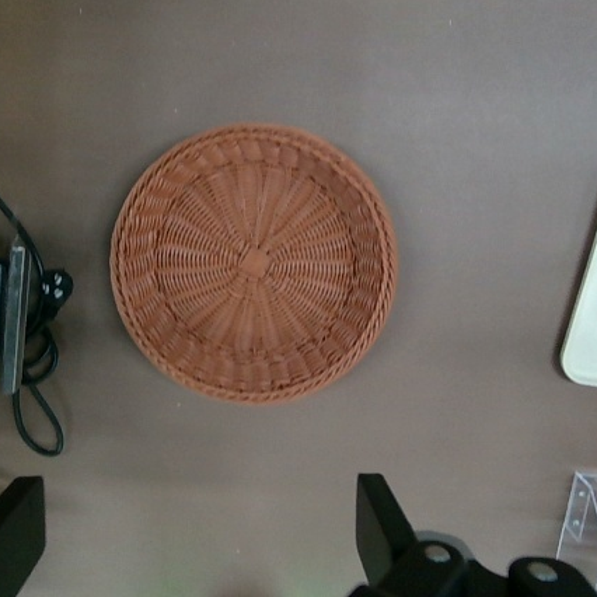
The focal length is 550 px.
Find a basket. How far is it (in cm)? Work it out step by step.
Location: (255, 250)
Edge pixels: (111, 264), (395, 264)
Span in pixels = 395 - 111 = 284 px
Actual span ≈ 28.8 cm
Depth = focal length * actual span / span in pixels = 550 * 28.8 / 284 = 55.8 cm
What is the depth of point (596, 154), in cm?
58.8
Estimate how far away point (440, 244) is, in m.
0.606
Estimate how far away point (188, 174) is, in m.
0.561
